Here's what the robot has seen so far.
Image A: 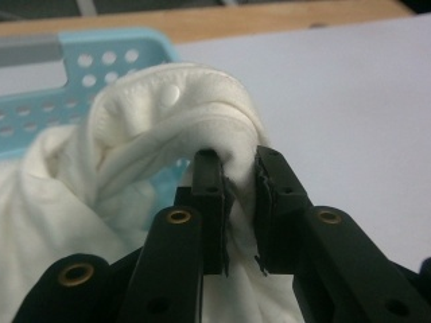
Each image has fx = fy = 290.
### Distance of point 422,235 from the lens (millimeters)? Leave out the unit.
253

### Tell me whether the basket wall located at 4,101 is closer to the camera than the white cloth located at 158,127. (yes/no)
No

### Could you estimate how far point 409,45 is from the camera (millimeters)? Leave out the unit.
444

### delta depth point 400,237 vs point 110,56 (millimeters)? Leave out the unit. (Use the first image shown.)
52

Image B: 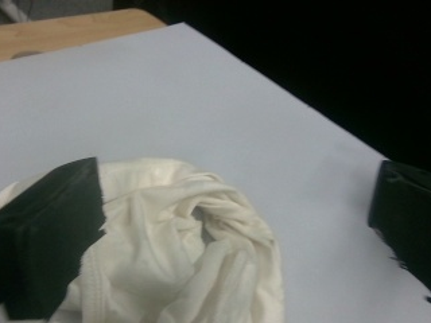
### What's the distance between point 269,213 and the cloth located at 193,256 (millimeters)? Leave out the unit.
112

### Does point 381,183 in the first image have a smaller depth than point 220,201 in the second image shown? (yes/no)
No

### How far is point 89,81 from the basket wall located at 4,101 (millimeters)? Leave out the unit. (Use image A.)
54

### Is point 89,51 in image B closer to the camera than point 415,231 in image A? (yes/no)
No

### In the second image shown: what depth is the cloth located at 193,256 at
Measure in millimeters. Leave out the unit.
184

